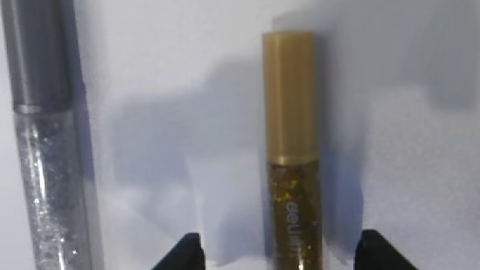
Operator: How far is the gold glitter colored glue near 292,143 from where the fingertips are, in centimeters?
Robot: 3.2
